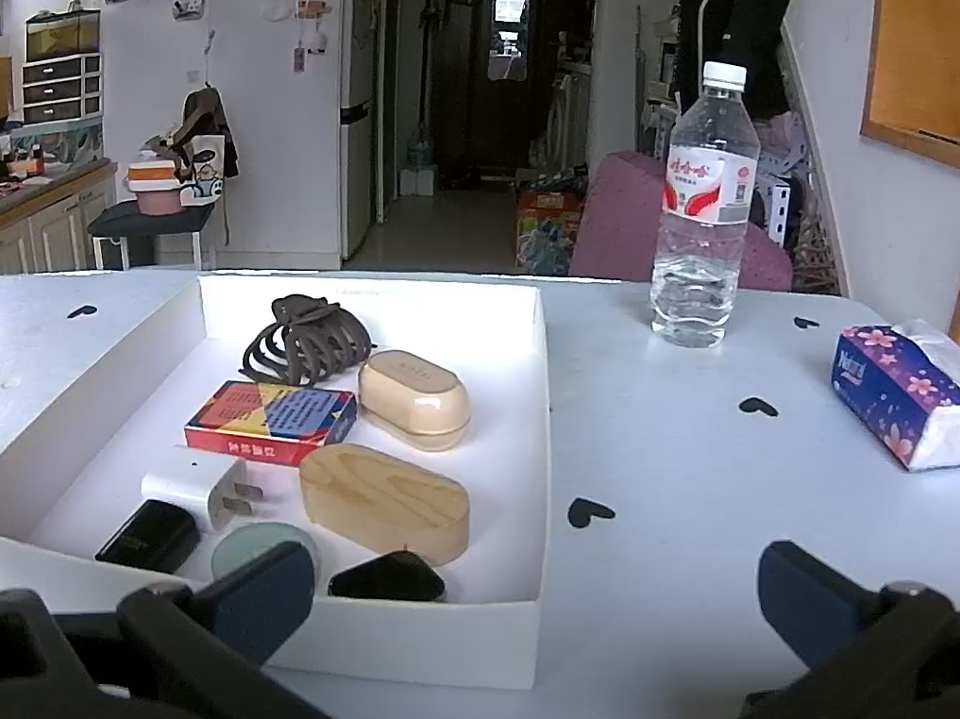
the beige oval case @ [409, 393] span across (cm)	4
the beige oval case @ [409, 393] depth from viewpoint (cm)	37
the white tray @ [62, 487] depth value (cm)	31
